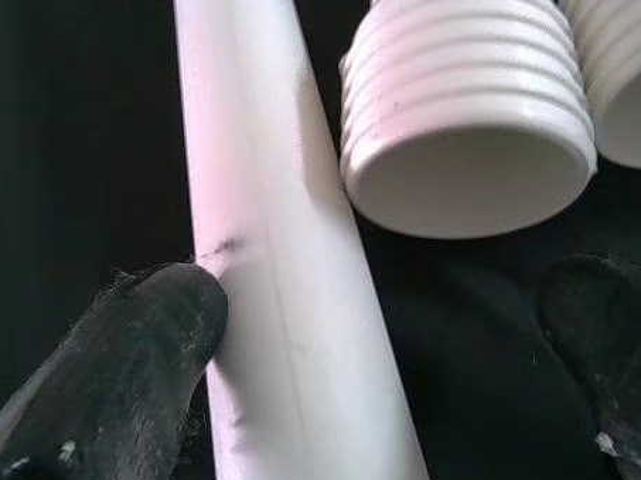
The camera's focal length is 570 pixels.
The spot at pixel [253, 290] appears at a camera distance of 10.2 cm.
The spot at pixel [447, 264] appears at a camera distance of 12.6 cm.
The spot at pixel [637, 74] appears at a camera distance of 10.2 cm.
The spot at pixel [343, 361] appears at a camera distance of 9.6 cm.
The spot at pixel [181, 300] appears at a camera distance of 8.3 cm.
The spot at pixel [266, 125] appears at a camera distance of 11.9 cm.
